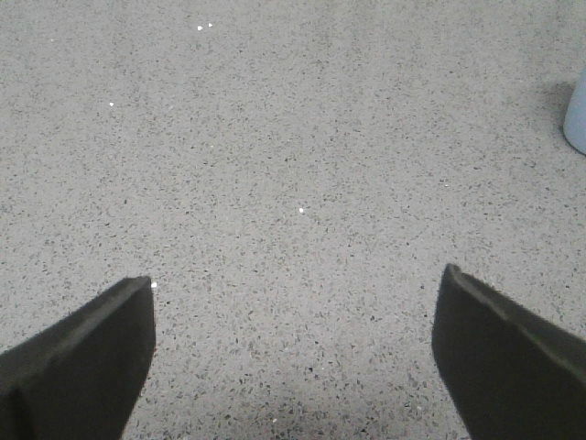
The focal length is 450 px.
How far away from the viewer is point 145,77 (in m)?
0.423

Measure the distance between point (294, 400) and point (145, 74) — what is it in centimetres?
31.9

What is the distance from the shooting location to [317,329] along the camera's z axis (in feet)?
0.921

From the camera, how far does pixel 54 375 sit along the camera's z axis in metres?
0.069

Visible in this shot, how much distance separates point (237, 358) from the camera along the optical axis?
27.0cm

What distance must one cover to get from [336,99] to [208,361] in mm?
248

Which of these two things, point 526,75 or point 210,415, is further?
point 526,75

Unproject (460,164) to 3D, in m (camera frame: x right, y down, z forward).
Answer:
(0.132, -0.028, 0.359)

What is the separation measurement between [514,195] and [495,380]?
0.289 meters

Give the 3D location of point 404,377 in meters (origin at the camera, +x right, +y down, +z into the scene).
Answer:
(0.065, 0.104, 0.264)

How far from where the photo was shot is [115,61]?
1.433 ft

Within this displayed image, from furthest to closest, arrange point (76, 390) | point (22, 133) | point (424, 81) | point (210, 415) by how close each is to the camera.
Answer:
point (424, 81), point (22, 133), point (210, 415), point (76, 390)

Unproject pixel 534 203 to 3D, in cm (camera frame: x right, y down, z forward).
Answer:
(17.9, 0.3, 33.6)

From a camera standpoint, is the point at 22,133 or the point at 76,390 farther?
the point at 22,133

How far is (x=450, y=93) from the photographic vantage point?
16.10 inches

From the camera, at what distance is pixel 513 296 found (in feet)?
0.963

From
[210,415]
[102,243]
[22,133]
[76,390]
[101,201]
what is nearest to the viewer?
[76,390]

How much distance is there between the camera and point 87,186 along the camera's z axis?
0.347 meters

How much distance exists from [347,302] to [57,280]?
193mm

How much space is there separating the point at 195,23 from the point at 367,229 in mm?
300

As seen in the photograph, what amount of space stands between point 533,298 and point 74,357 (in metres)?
0.293

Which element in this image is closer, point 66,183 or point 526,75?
point 66,183

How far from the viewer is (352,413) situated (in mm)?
253
